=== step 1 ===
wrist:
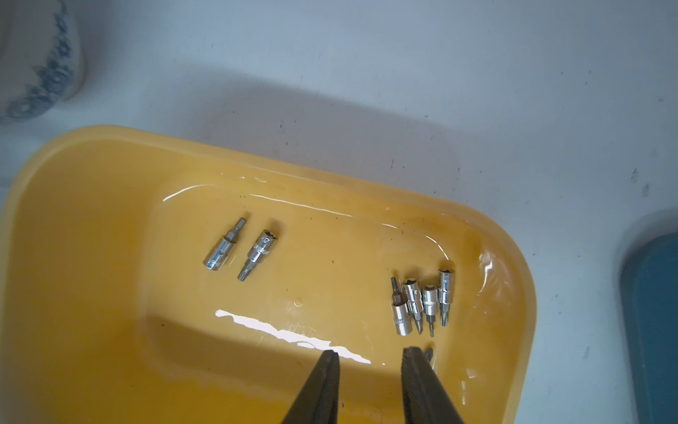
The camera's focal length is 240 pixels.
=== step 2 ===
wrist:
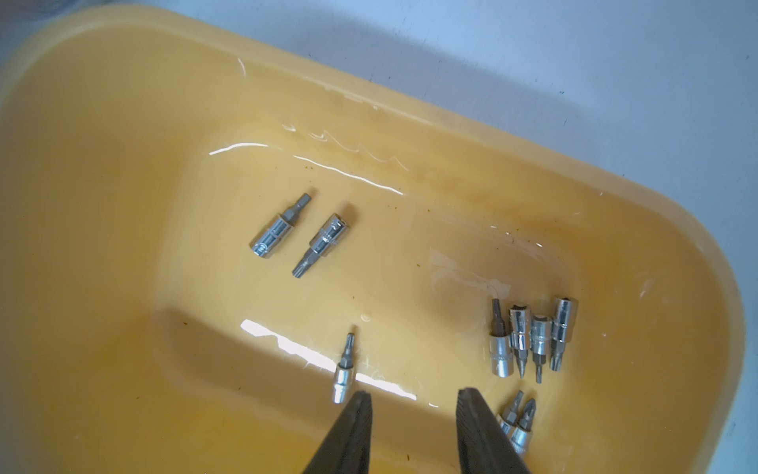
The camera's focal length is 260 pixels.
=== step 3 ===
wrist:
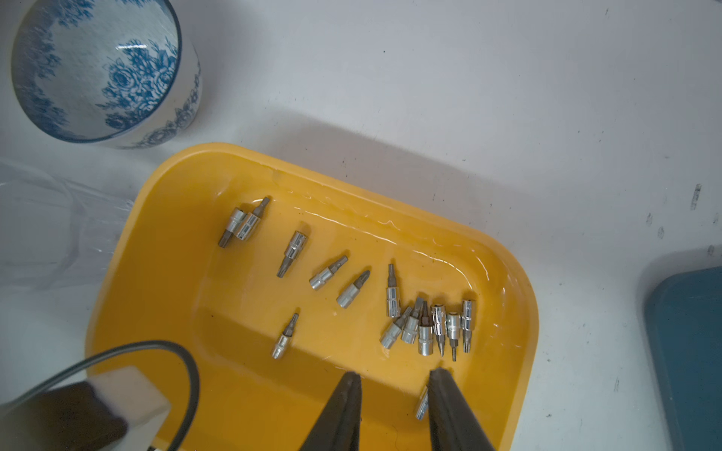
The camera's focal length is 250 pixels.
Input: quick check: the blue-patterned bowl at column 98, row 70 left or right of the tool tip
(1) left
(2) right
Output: (1) left
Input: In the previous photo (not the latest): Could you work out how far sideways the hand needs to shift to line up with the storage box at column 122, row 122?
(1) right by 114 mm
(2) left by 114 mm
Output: (2) left by 114 mm
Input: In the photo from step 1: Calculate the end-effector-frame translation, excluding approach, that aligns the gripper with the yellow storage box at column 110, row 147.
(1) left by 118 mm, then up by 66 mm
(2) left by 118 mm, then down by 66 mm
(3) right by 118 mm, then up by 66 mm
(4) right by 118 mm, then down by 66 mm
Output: (1) left by 118 mm, then up by 66 mm
